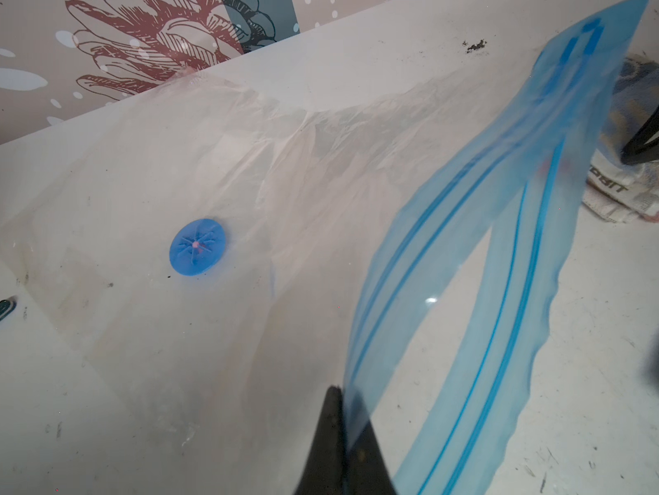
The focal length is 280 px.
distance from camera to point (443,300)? It's about 216 mm away.
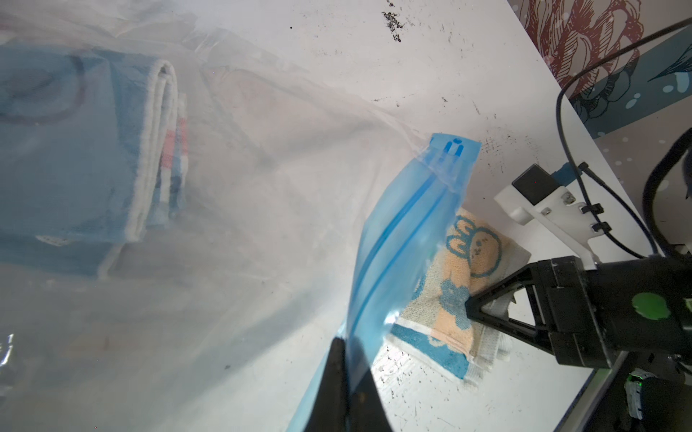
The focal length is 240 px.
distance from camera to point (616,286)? It's about 170 mm away.
